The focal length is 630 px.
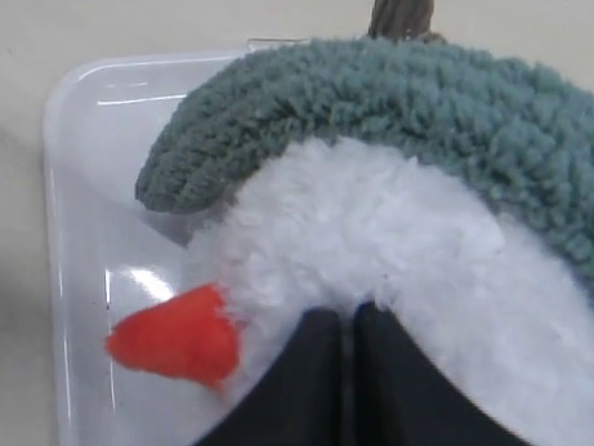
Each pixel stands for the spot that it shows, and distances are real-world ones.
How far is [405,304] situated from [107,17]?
260 millimetres

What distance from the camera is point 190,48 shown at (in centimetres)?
32.1

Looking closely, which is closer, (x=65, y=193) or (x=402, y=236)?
(x=402, y=236)

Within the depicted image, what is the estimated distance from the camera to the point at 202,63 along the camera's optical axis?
0.314m

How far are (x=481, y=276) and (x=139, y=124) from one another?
0.224m

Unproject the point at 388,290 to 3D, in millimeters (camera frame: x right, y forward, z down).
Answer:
(17, 120, 13)

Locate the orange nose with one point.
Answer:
(169, 334)

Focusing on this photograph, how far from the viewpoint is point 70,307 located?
0.278 meters

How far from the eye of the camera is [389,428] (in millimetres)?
75

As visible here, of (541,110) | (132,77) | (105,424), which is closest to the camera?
(541,110)

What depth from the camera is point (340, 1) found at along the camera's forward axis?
1.110ft

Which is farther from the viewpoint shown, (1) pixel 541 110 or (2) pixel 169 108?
(2) pixel 169 108

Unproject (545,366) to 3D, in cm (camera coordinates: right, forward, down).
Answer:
(4.5, 11.6, 2.6)

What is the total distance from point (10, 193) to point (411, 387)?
252 millimetres

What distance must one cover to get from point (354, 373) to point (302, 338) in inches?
0.60

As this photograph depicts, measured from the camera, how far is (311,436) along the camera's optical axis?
0.074m

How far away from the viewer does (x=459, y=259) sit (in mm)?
120

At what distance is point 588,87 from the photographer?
0.341 metres
